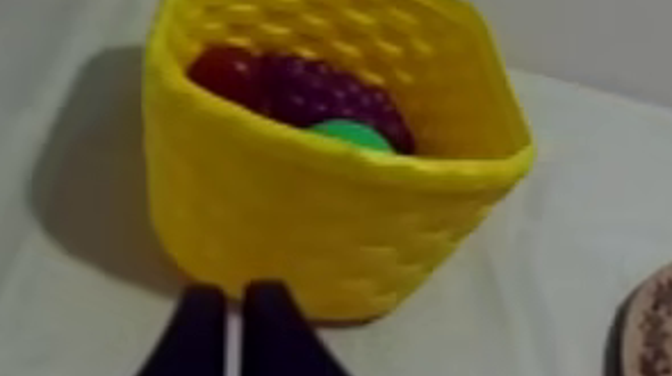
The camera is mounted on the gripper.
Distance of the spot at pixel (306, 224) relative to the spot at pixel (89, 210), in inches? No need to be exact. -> 5 in or so.
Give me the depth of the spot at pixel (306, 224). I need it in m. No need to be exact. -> Roughly 0.39 m.
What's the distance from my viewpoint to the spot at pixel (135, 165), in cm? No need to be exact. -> The camera is 50 cm from the spot at pixel (135, 165).
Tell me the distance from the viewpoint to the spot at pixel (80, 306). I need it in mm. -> Close to 403 mm.
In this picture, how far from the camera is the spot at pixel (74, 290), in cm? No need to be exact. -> The depth is 41 cm.
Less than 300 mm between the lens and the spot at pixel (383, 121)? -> no
